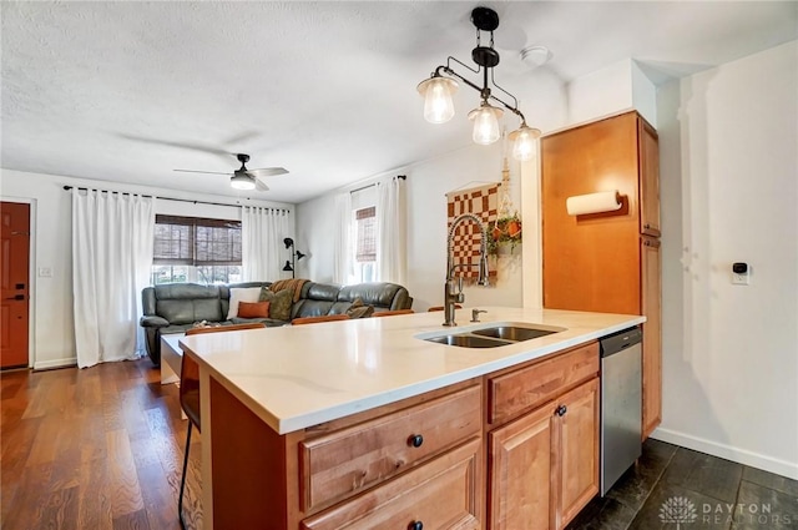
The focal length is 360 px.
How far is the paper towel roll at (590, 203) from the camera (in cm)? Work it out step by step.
Edge pixels: (566, 208), (620, 201)
Real span ~ 33.4 cm
Span in pixels = sqrt((620 - 566)**2 + (208 - 201)**2) = 54 px
Distance from the camera = focal length * real span / span in pixels = 360 * 33.4 / 54 = 222.7 cm
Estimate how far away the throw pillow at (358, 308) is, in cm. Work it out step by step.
Edge pixels: (346, 311), (374, 311)
Real span ~ 27.2 cm
Span in pixels = 374 - 346 = 28 px
Distance from the camera = focal length * real span / span in pixels = 360 * 27.2 / 28 = 349.7 cm
